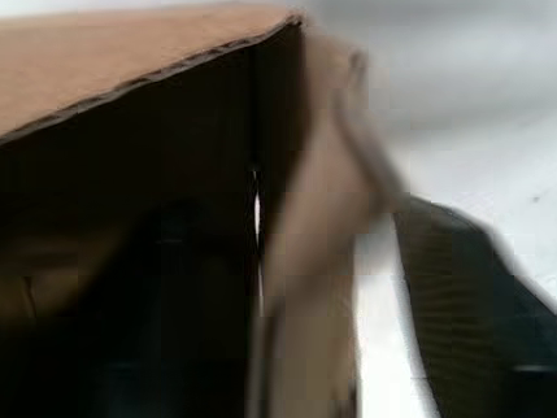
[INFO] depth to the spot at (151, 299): 6.1 cm
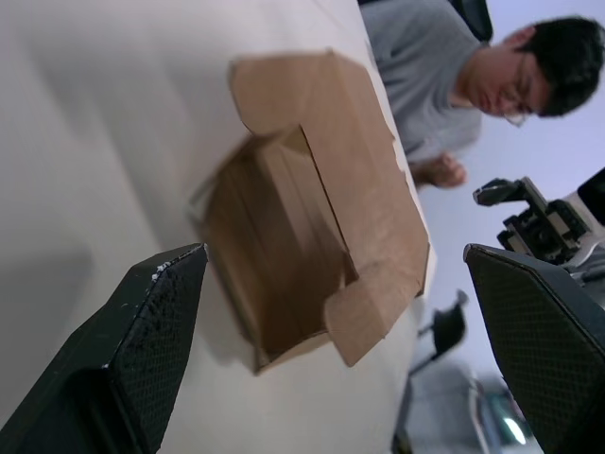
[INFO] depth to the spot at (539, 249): 31.5 cm
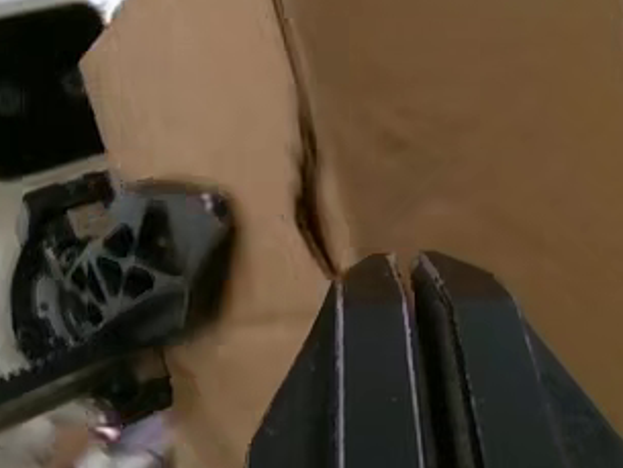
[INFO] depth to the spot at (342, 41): 10.9 cm
